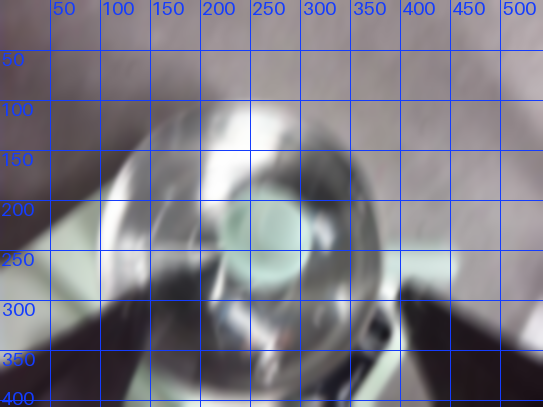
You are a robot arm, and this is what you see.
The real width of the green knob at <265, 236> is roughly 44 millimeters.
